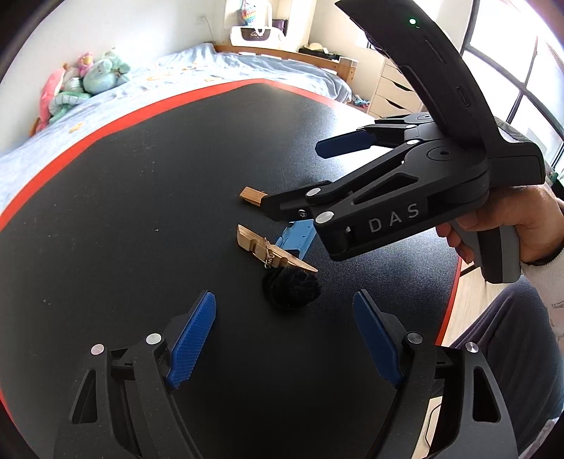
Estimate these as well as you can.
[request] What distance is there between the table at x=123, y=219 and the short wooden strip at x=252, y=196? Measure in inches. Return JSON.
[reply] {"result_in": 4.8}
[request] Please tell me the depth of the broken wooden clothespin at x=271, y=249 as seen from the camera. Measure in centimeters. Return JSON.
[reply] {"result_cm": 14.0}
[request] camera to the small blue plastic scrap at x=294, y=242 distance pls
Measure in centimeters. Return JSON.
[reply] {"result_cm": 15.5}
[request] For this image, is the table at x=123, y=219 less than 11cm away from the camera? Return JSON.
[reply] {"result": false}
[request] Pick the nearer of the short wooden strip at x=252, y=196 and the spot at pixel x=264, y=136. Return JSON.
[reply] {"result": "short wooden strip at x=252, y=196"}
